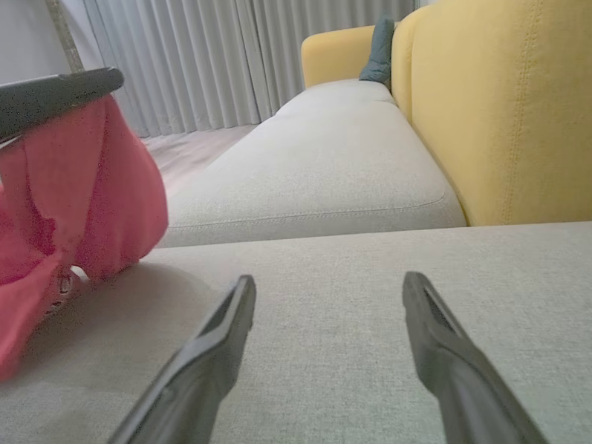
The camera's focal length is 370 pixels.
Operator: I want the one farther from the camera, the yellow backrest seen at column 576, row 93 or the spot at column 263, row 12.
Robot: spot at column 263, row 12
